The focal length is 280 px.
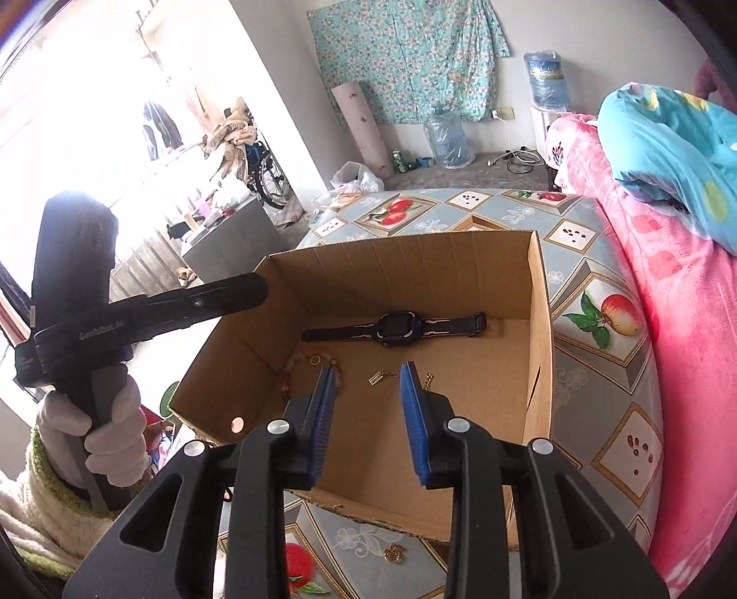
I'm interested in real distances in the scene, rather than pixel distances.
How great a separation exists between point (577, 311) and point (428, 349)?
0.565 feet

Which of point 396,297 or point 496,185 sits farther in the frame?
point 496,185

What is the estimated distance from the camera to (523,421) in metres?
0.203

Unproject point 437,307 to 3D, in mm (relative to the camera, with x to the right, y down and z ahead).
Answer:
(79, 2, 303)

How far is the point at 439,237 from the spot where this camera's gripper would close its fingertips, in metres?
0.159

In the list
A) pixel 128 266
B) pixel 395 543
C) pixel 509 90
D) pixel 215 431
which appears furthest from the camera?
pixel 128 266

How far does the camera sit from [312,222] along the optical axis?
5.907 feet

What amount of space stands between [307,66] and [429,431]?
232.8 centimetres

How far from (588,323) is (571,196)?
11.27 inches

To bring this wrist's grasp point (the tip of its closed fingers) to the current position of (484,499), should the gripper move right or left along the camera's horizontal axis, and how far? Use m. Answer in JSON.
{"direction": "right", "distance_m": 0.025}

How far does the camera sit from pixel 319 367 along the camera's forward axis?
13.06 inches

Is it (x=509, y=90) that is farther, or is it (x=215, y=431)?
(x=509, y=90)

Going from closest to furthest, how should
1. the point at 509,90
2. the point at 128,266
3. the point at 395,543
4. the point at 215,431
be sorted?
1. the point at 395,543
2. the point at 215,431
3. the point at 509,90
4. the point at 128,266

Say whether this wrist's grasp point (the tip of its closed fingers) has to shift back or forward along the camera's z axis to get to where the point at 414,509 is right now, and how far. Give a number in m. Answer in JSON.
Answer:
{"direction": "forward", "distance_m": 0.058}

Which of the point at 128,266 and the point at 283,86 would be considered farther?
the point at 128,266

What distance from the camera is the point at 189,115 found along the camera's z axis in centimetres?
165.1

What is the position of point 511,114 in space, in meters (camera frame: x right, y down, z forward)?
(1.010, -1.320, 1.433)

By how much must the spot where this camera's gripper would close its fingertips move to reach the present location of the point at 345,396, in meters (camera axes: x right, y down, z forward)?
(-0.023, 0.060, 0.162)

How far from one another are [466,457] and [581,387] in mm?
211

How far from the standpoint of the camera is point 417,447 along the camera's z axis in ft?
0.246

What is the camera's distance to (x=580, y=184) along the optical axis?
41.4 centimetres

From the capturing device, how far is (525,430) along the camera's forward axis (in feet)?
0.613

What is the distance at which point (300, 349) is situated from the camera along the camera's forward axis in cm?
36.5

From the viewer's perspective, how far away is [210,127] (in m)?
1.835

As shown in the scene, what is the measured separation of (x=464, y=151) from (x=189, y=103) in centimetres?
225.6

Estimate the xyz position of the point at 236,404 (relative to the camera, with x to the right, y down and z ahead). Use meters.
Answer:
(-0.147, 0.113, 0.285)

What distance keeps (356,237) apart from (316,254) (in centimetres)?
22.4
